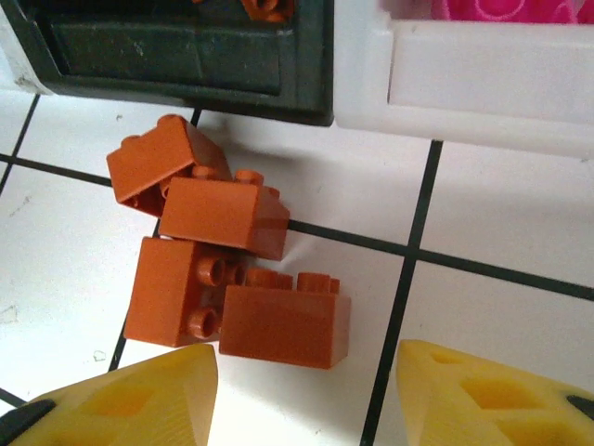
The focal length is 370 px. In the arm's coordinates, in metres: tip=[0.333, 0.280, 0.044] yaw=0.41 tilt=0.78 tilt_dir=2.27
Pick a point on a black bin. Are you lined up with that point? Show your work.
Black bin: pixel (176, 57)
Spot straight below the gripper: (305, 362)
Error right in the picture ~ -0.036 m
Error up in the picture ~ 0.093 m
Picture right, in the arm's axes = (cos(yaw), sin(yaw)) = (cos(0.41), sin(0.41)) = (0.917, 0.399)
Picture up, in the arm's axes = (-sin(yaw), cos(yaw)) = (-0.399, 0.917)
Move = error right * picture right + error up * picture up = -0.036 * (0.917, 0.399) + 0.093 * (-0.399, 0.917) = (-0.070, 0.071) m
Goal = tip + move = (0.333, 0.280) + (-0.070, 0.071) = (0.263, 0.351) m
Distance to move = sqrt((-0.070)**2 + 0.071**2) = 0.100 m
Lined up (within 0.02 m)? 0.100 >= 0.02, so no
